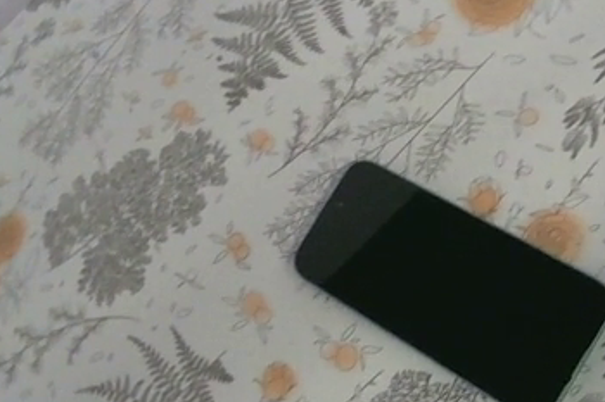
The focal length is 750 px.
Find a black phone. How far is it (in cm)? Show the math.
Location: (471, 295)
Opposite edges: (323, 205), (579, 360)
Span in the image = sqrt((579 - 323)**2 + (360 - 205)**2) = 299 px
Real span ~ 14.6 cm
Depth = focal length * real span / span in the image = 750 * 14.6 / 299 = 36.6 cm
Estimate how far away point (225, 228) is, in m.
0.420
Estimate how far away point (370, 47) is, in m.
0.421
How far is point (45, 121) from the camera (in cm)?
49.3
